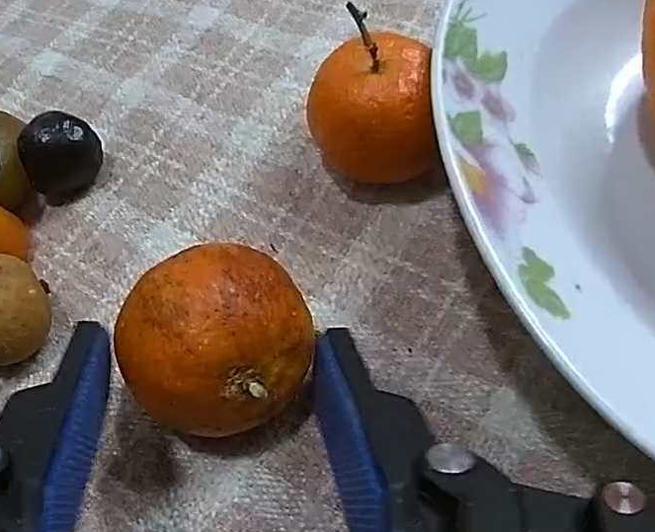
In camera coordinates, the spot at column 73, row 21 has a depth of 21 centimeters.
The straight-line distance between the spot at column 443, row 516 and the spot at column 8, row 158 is 15 centimeters.
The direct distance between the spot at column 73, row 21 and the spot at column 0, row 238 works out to 11 centimeters.
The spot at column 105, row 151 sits 17 centimeters from the camera.
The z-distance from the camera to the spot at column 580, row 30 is 15 centimeters.
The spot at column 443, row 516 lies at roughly 8 centimeters from the camera.
